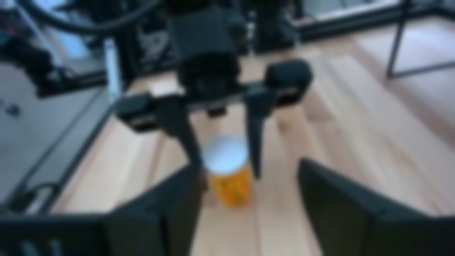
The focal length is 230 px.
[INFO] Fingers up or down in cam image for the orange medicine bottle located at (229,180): down
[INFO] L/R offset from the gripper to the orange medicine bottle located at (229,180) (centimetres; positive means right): -1.2
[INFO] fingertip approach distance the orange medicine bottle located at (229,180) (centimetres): 8.6
